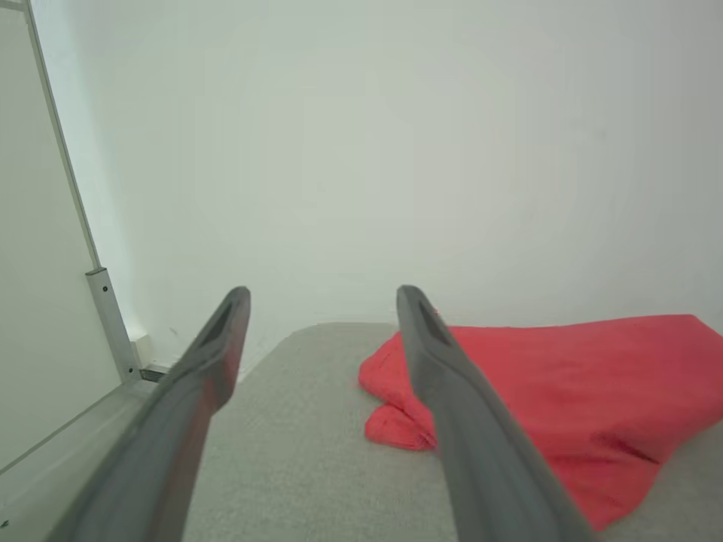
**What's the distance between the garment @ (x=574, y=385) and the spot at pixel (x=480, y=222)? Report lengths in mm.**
352 millimetres

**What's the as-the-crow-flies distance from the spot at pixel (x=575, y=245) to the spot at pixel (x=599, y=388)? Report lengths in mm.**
346 millimetres

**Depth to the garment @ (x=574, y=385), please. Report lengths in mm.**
303 millimetres

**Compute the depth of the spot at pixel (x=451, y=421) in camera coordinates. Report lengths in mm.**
76 millimetres

